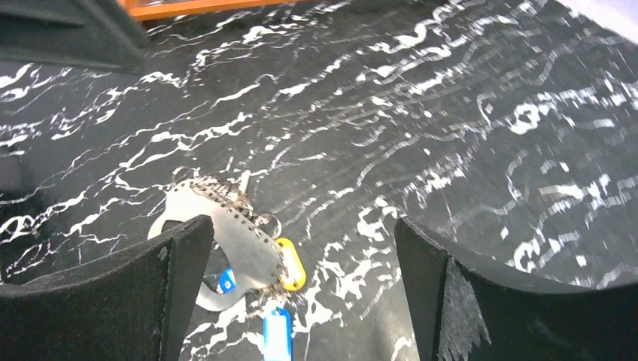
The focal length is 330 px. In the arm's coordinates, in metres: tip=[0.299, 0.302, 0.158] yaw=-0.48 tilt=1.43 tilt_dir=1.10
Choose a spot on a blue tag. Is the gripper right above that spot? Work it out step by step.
Blue tag: pixel (277, 327)
Going straight down, the gripper lands at: (327, 295)
Offset right in the picture ≈ -0.040 m
Offset up in the picture ≈ -0.024 m
Picture right, in the arm's axes = (cos(yaw), sin(yaw)) = (cos(-0.48), sin(-0.48)) = (0.887, -0.462)
Picture up, in the arm's axes = (-sin(yaw), cos(yaw)) = (0.462, 0.887)
Move = offset right × picture right + offset up × picture up = -0.040 × (0.887, -0.462) + (-0.024) × (0.462, 0.887) = (-0.047, -0.003) m
New position = tip + move = (0.299, 0.302) + (-0.047, -0.003) = (0.252, 0.299) m
Length of the move = √((-0.047)² + (-0.003)²) = 0.047 m
Lined up (within 0.02 m)? 0.047 ≥ 0.02, so no
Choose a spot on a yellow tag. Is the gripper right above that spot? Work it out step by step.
Yellow tag: pixel (293, 276)
Going straight down, the gripper lands at: (327, 295)
Offset right in the picture ≈ -0.028 m
Offset up in the picture ≈ 0.016 m
Picture right, in the arm's axes = (cos(yaw), sin(yaw)) = (cos(-0.48), sin(-0.48)) = (0.887, -0.462)
Picture up, in the arm's axes = (-sin(yaw), cos(yaw)) = (0.462, 0.887)
Move = offset right × picture right + offset up × picture up = -0.028 × (0.887, -0.462) + 0.016 × (0.462, 0.887) = (-0.017, 0.027) m
New position = tip + move = (0.299, 0.302) + (-0.017, 0.027) = (0.282, 0.329) m
Length of the move = √((-0.017)² + 0.027²) = 0.032 m
Lined up (within 0.02 m)? 0.032 ≥ 0.02, so no
